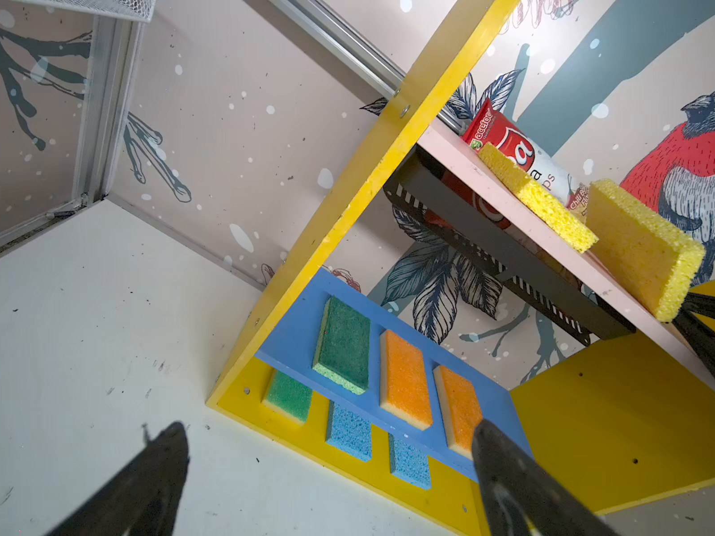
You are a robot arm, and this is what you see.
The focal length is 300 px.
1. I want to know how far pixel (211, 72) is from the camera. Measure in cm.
43.5 centimetres
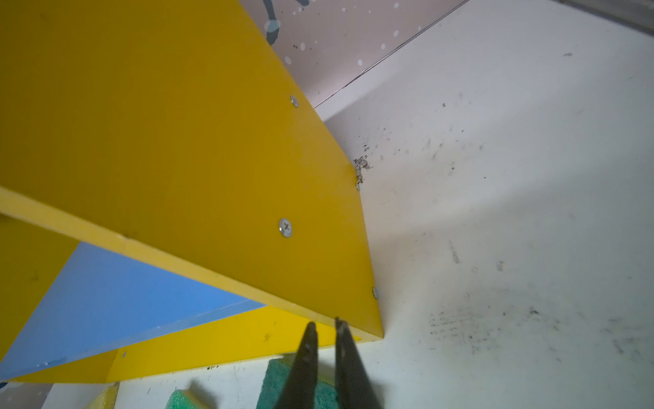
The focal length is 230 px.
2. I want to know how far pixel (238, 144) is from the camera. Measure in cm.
12.3 centimetres
